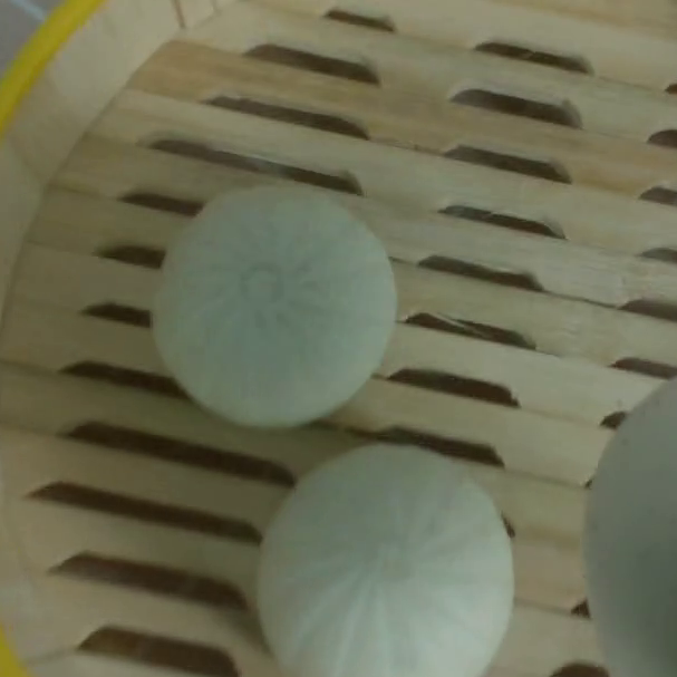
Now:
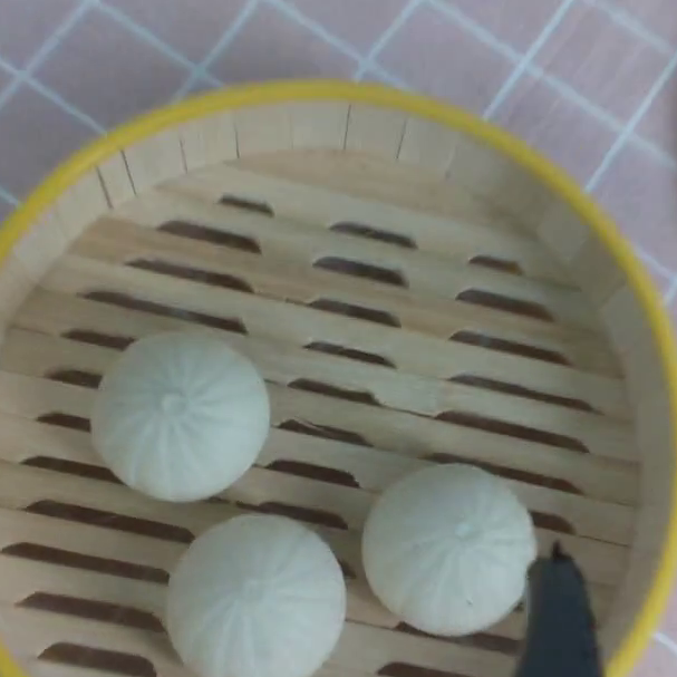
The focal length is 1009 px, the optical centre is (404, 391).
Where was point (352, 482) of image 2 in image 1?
[509, 399]
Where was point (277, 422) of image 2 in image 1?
[404, 315]
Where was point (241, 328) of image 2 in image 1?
[354, 187]
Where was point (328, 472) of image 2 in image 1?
[475, 385]
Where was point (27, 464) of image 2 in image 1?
[69, 373]
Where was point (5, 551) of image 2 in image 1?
[36, 494]
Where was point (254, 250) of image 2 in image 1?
[372, 81]
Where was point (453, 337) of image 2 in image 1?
[644, 196]
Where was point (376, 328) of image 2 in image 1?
[537, 185]
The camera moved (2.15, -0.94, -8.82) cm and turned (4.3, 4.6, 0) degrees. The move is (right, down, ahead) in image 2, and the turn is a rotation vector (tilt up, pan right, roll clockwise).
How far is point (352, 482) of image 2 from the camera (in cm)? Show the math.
Match in image 1: (509, 399)
Lens distortion: small
With the camera's turn undone = (509, 399) rotated by (-4.3, -4.6, 0) degrees = (428, 475)
Parallax in x = 428 - 352 = 76 px
Pixels from centre = 428 - 404 = 24 px
Depth = (focal length · move right - pixels from centre · move ahead) / parallax = (1009 · 2.15 - 24 · (-8.82)) / 76 = (2169.35 - (-211.68)) / 76 = 2381.03 / 76 = 31.3 cm
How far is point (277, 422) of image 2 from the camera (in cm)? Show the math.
Match in image 1: (404, 315)
Lens distortion: small
With the camera's turn undone = (404, 315) rotated by (-4.3, -4.6, 0) degrees = (323, 391)
Parallax in x = 323 - 277 = 46 px
Pixels from centre = 323 - 404 = -81 px
Depth = (focal length · move right - pixels from centre · move ahead) / parallax = (1009 · 2.15 - (-81) · (-8.82)) / 46 = (2169.35 - 714.42) / 46 = 1454.93 / 46 = 31.6 cm
